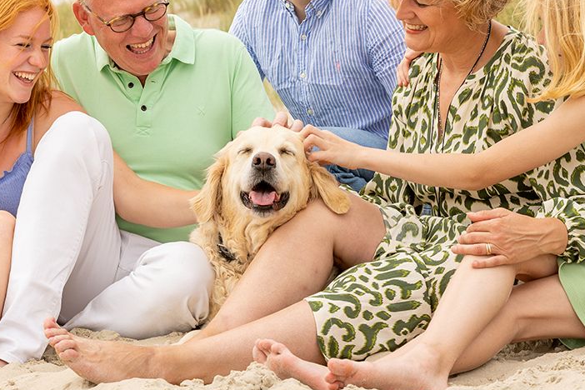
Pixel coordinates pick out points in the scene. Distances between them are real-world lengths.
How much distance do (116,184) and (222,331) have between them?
3.09 feet

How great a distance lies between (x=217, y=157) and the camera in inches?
156

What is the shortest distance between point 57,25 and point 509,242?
2032 mm

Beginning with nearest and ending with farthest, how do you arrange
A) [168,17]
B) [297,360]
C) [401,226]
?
[297,360] < [401,226] < [168,17]

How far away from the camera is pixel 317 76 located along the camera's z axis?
4.90 m

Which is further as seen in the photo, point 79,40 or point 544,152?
point 79,40

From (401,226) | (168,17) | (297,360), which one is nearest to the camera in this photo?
(297,360)

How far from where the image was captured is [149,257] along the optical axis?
12.7ft

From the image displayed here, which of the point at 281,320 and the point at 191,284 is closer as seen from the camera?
the point at 281,320

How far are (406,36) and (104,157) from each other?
1240mm

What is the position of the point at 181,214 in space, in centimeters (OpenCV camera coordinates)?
(-48, 8, 405)

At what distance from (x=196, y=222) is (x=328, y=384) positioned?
1501mm

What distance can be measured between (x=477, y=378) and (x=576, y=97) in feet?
3.24

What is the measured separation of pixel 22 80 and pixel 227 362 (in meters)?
1.44

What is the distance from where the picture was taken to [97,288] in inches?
153

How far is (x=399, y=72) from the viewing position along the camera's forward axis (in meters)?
3.93

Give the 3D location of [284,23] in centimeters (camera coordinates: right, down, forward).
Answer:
(-4, -92, 505)

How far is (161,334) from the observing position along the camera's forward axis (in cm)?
388

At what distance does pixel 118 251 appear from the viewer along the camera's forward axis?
396cm

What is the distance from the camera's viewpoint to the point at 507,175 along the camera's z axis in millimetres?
3254

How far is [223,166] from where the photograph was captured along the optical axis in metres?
3.90

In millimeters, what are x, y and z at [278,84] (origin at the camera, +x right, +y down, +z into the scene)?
(-75, -601, 5144)

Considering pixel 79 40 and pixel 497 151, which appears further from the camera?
pixel 79 40
